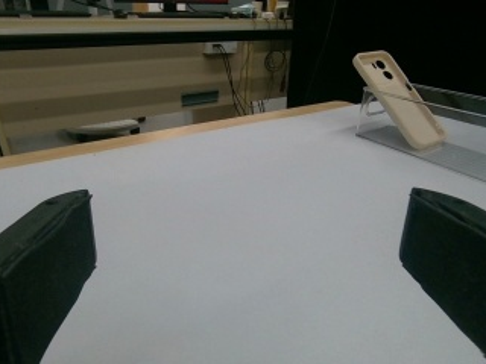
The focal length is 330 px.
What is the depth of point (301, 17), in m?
1.46
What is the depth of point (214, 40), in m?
1.24
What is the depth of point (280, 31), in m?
1.37
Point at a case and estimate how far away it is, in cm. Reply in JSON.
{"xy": [400, 97], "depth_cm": 45.6}
